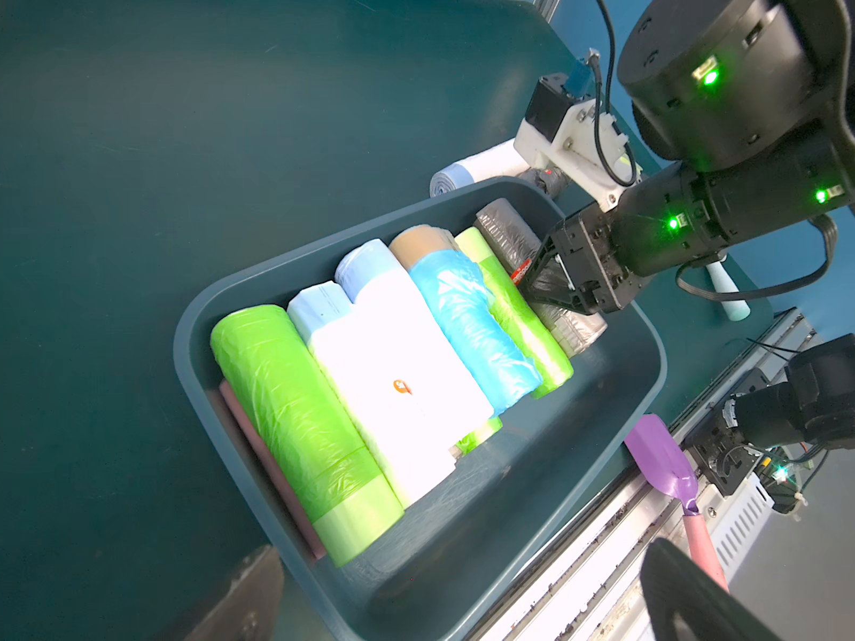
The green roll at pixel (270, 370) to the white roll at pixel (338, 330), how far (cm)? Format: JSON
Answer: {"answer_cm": 4.5}
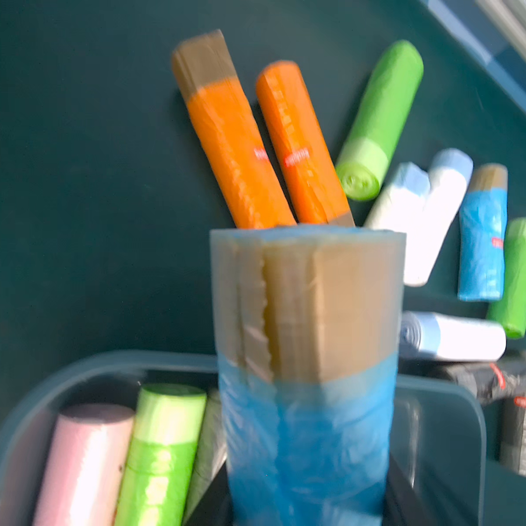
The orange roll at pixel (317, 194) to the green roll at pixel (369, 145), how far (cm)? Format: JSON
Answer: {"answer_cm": 7.2}
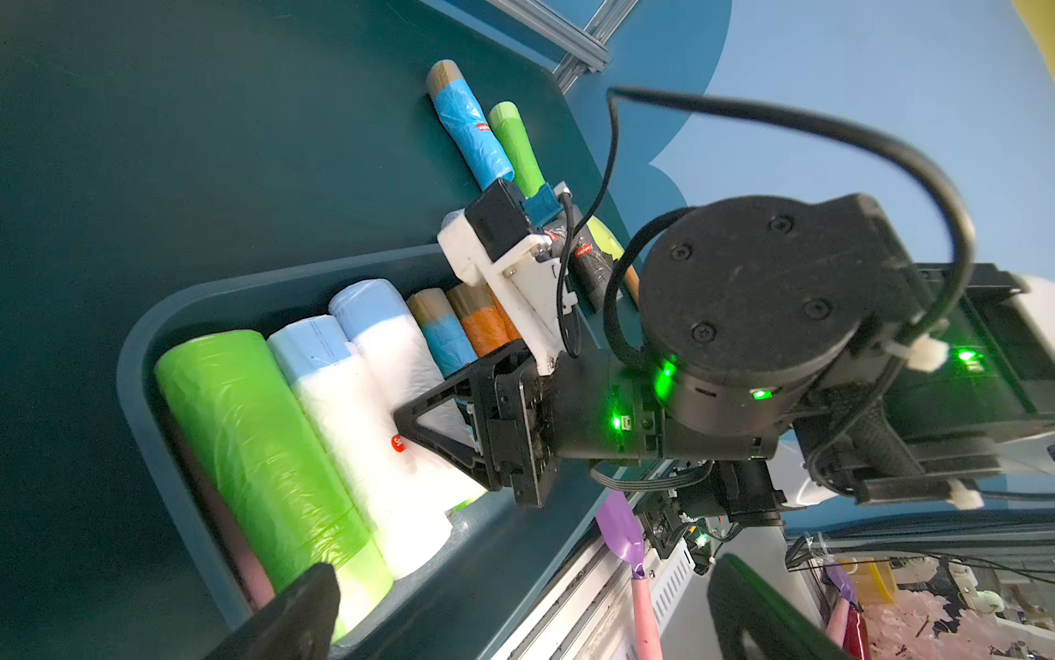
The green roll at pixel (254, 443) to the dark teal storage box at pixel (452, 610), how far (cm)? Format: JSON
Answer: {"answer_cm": 17.3}
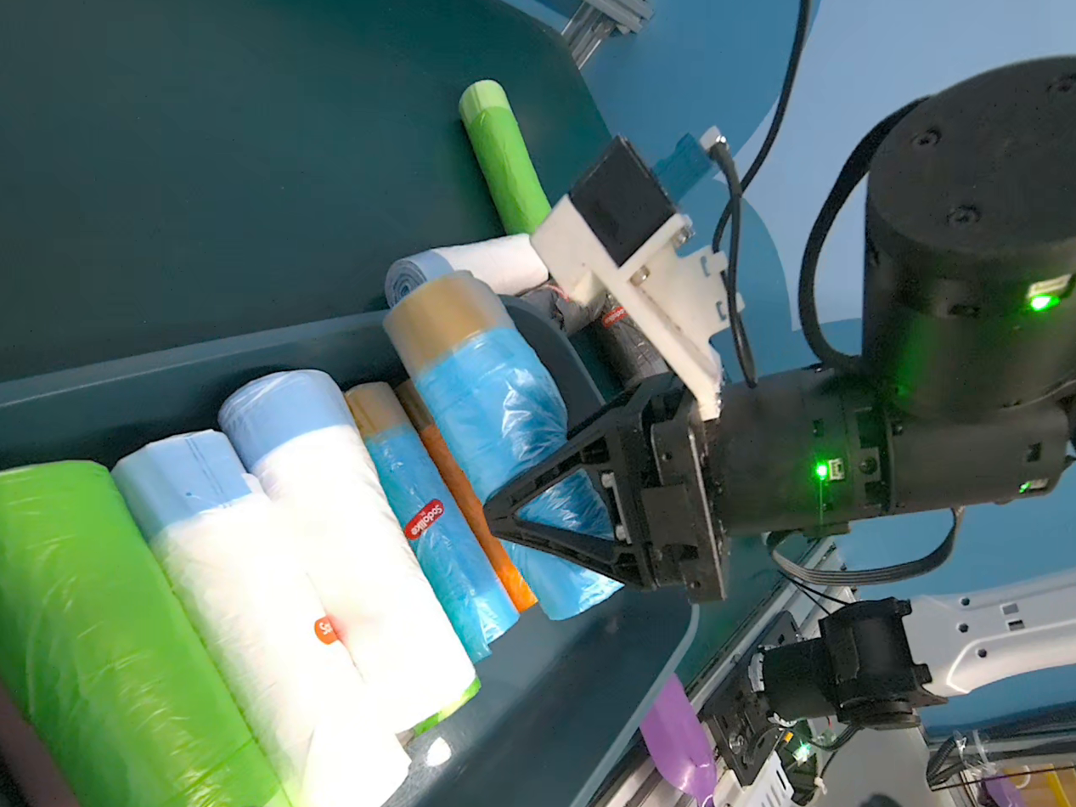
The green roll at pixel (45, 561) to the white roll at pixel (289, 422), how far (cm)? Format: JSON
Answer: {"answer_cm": 8.7}
